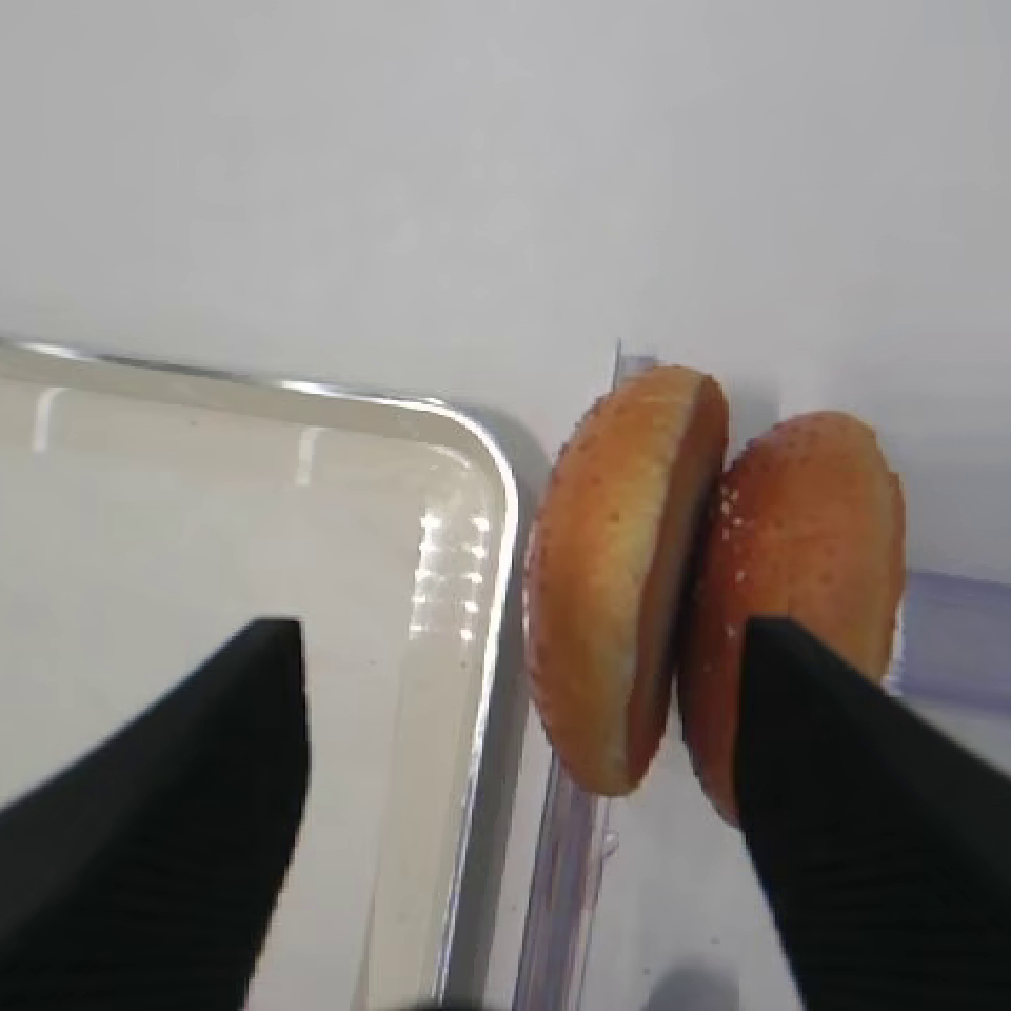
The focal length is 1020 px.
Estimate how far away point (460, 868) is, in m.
0.287
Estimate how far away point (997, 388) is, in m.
0.278
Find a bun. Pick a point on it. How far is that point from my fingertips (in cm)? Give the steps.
Where the fingertips would meet: pixel (520, 683), depth ≈ 12.2 cm
Bun: pixel (632, 479), depth ≈ 18.7 cm
Forward = object depth − fingertip depth = 18.7 − 12.2 = 6.5 cm
Right of the fingertips ≈ 2.0 cm
Down from the fingertips ≈ -2.4 cm
Distance = √(forward² + right² + down²) = √(6.5² + 2.0² + (-2.4)²) = 7.2 cm
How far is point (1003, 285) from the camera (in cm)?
28.0
